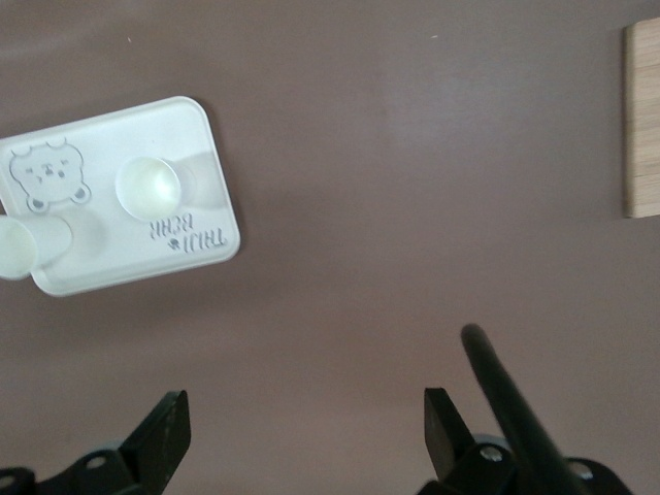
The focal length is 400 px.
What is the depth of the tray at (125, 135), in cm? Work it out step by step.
True size ≈ 22.7 cm
Edges: (87, 119), (126, 281)
Size in pixels = √((126 − 87)² + (281 − 119)²) = 167 px
Depth = focal length × true size ÷ size in pixels = 400 × 22.7 ÷ 167 = 54.4 cm
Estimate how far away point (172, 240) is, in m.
0.56
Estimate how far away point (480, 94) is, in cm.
50.5
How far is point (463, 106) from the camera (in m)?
0.51
